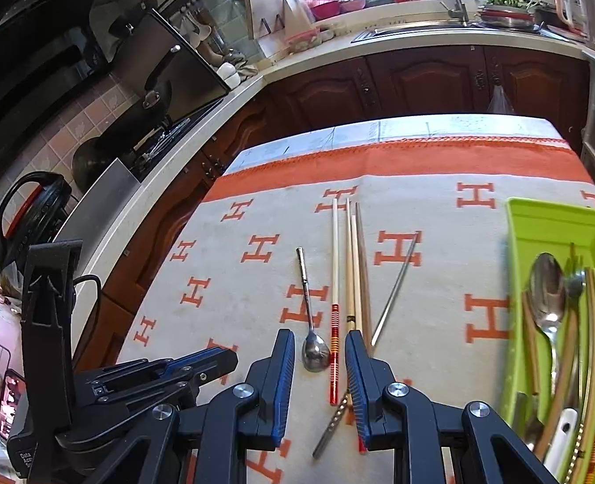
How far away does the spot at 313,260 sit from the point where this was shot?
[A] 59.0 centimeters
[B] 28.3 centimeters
B

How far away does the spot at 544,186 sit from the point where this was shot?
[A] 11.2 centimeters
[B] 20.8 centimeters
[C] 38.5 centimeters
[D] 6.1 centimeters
B

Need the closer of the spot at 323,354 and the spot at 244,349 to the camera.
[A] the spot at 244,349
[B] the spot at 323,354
B

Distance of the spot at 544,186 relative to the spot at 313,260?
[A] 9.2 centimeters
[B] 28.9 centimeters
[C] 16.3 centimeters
B

